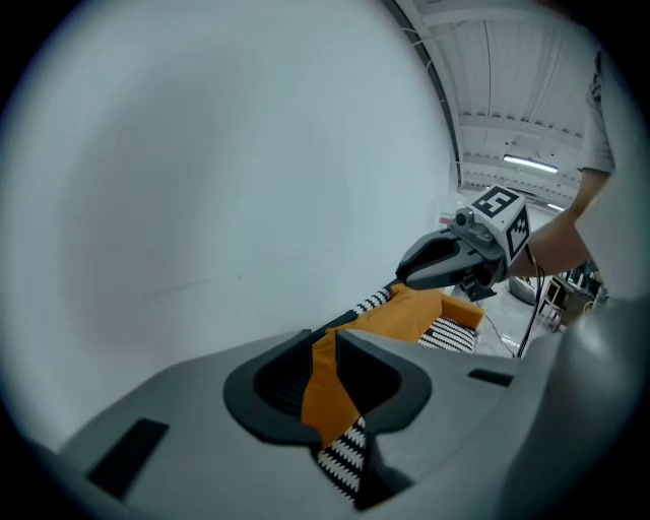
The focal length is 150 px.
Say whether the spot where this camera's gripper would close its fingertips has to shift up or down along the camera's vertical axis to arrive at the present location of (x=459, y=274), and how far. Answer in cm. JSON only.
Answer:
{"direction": "up", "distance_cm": 3.1}

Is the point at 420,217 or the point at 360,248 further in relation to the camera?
the point at 420,217

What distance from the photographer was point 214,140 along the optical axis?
210 millimetres

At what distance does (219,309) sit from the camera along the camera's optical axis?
0.985 ft

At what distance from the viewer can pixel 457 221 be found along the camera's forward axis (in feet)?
0.594

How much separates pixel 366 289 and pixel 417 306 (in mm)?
300

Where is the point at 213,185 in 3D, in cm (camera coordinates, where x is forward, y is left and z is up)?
(23.7, 20.3, 13.3)

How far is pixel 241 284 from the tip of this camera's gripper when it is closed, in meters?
0.290

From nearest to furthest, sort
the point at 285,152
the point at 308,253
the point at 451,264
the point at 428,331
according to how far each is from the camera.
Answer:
the point at 451,264 → the point at 285,152 → the point at 308,253 → the point at 428,331

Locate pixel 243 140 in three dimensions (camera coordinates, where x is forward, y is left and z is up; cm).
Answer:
(24.4, 15.8, 23.2)

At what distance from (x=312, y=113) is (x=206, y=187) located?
12.75 inches

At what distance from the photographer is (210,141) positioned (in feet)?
0.676

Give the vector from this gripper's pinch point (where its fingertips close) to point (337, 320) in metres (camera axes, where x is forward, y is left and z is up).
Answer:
(0.498, -0.055, -0.213)

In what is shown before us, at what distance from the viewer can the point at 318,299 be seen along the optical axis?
0.515 m

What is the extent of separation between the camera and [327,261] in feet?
1.630

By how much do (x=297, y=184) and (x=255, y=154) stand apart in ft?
0.390

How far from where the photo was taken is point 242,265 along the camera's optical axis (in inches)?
12.47

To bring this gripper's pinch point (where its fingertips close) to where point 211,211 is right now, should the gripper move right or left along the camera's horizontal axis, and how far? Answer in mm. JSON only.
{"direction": "left", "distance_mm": 217}

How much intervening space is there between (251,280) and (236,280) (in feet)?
0.118

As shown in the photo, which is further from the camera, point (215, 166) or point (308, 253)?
point (308, 253)

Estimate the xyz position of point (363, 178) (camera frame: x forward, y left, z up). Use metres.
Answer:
(0.516, -0.148, 0.286)

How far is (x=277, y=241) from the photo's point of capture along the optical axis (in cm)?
36.2

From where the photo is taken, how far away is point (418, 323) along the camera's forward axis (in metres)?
0.704

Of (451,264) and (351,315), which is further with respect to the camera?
(351,315)

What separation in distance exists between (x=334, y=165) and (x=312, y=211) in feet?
0.532

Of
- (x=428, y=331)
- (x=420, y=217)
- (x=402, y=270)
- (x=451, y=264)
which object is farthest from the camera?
(x=420, y=217)

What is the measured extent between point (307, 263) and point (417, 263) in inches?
11.97
